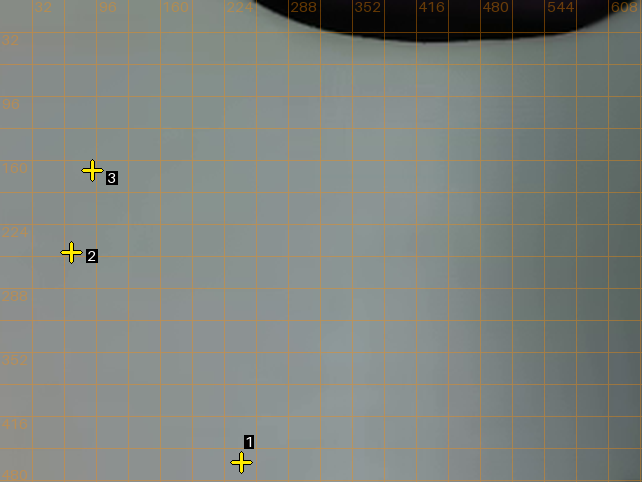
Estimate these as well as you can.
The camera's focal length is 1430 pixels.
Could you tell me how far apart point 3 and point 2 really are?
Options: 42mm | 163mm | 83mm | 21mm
21mm

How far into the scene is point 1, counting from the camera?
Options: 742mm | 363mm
363mm

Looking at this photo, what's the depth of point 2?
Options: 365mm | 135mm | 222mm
365mm

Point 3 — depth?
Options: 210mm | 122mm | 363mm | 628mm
363mm

